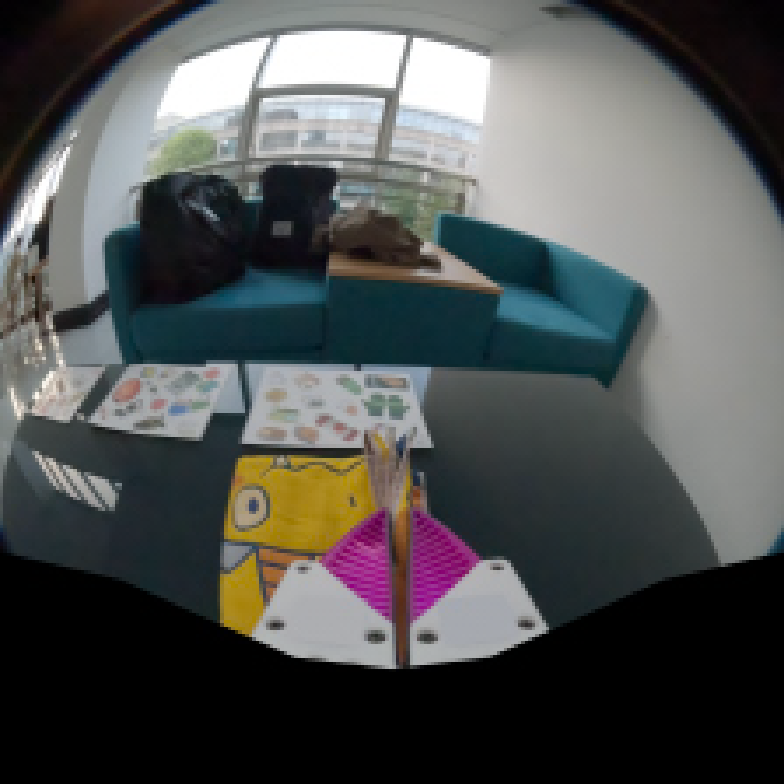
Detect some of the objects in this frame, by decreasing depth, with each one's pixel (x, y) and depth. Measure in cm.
teal sofa: [565, 309], 110.9 cm
black backpack: [295, 197], 89.7 cm
wooden top side table: [453, 271], 82.9 cm
brown jacket: [379, 236], 72.5 cm
teal sofa: [264, 316], 68.0 cm
black backpack: [190, 225], 57.0 cm
white sticker sheet: [292, 404], 36.1 cm
white sticker sheet: [152, 400], 31.6 cm

